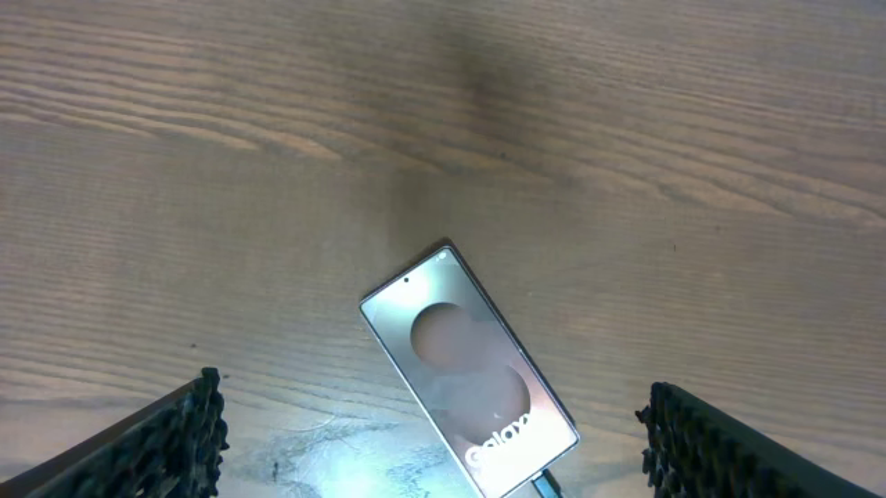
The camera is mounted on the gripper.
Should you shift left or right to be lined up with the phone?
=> right
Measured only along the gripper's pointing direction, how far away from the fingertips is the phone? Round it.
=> roughly 0.16 metres
